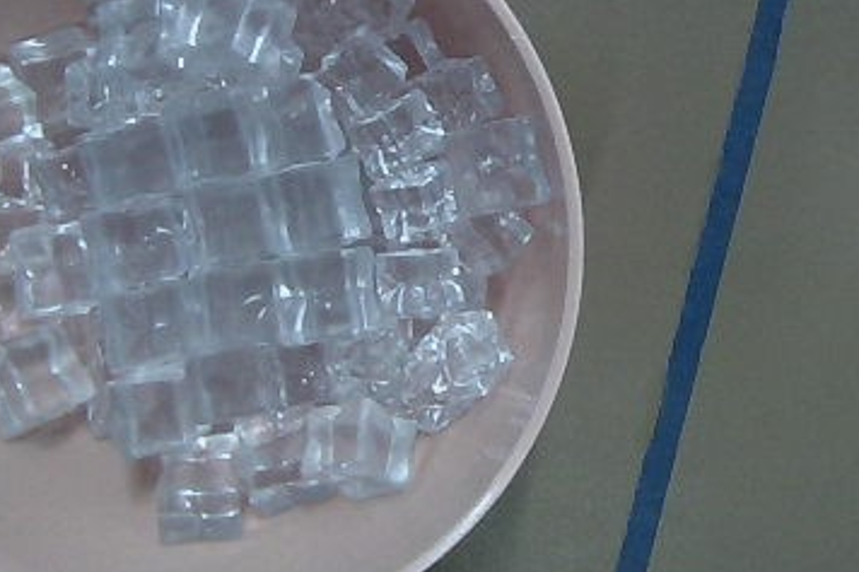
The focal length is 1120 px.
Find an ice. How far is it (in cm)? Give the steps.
Location: (34, 380)
Endpoints: (13, 339), (52, 419)
Size in the image = √((52 - 13)² + (419 - 339)²) = 89 px
Real size ≈ 2.6 cm
Depth = focal length · real size / size in the image = 1120 · 2.6 / 89 = 32.7 cm
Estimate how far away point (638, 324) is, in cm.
36.6
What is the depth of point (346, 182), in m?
0.30
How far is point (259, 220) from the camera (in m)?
0.30
